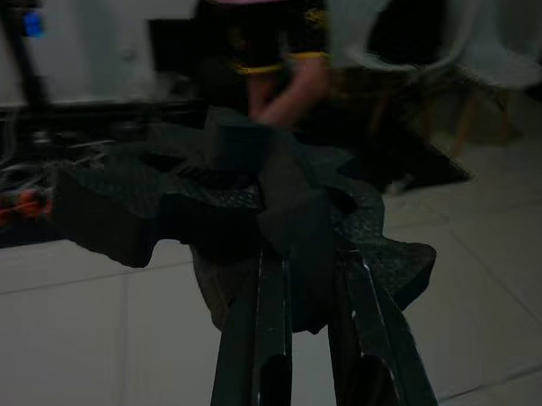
### What is the depth value of point (411, 363)? In centimeters, please.
That's 6.7 cm.

### Which is farther from the spot the photo was taken from, point (248, 305) or point (277, 191)?
The more distant is point (277, 191).

### From where this photo was taken, how far away is point (358, 284)? In centimeters, please.
Somewhere near 8.0 cm.

### what depth is point (203, 242) at
In centimeters, please.
Maybe 10.7 cm.

### Find the distance between point (255, 133) and the camera. In centimeters, please.
Looks like 11.1 cm.

### What's the z-distance of point (305, 286) from the camera? In centimeters, please.
About 8.9 cm from the camera.

### Point (248, 305) from point (358, 284), distance? In centimeters, please.
Straight line: 2.4 cm.

### How far is point (411, 363) located from point (203, 242)? In centimeters, please.
Estimated: 6.3 cm.

